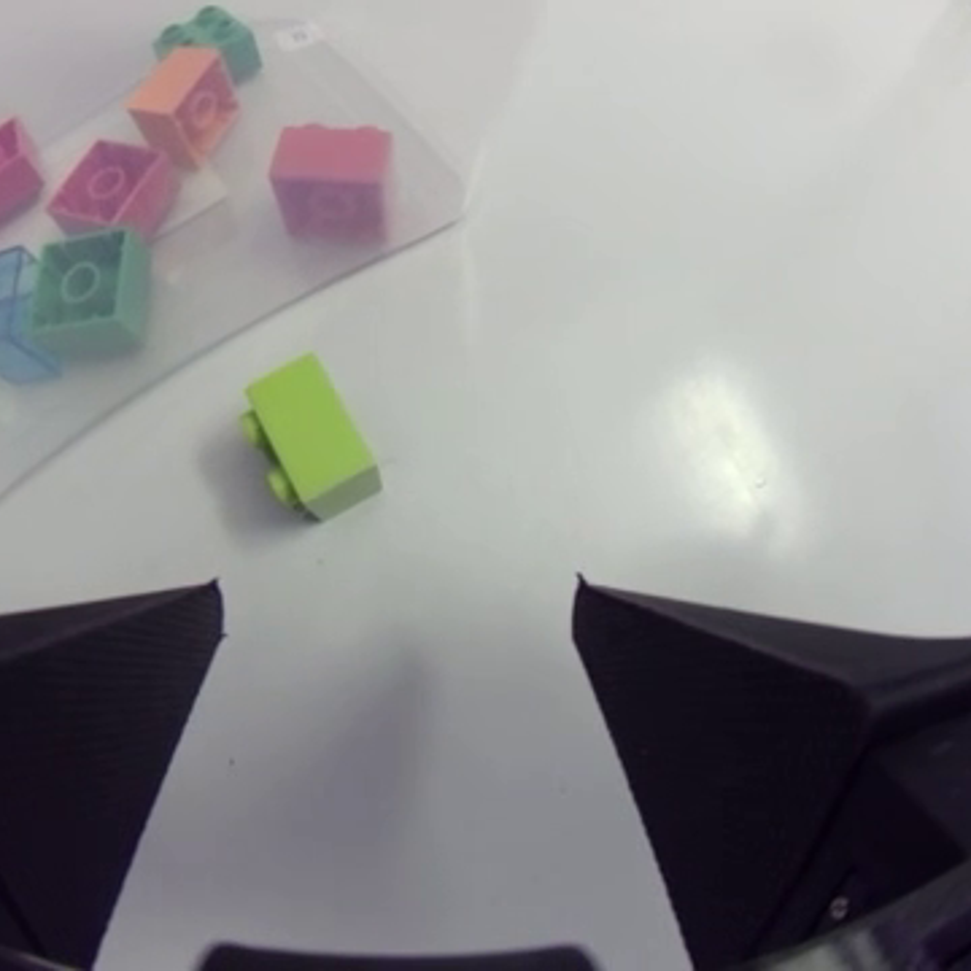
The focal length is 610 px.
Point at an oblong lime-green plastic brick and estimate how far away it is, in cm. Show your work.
Pixel: (308, 440)
Endpoints: (271, 462), (351, 417)
Size in pixels = √((351 - 271)² + (462 - 417)²) = 92 px
Physical size ≈ 2.1 cm
Distance from the camera = focal length · physical size / size in pixels = 610 · 2.1 / 92 = 13.9 cm
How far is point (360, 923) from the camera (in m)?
0.133
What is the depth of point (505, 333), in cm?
17.5
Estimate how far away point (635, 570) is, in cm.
15.7
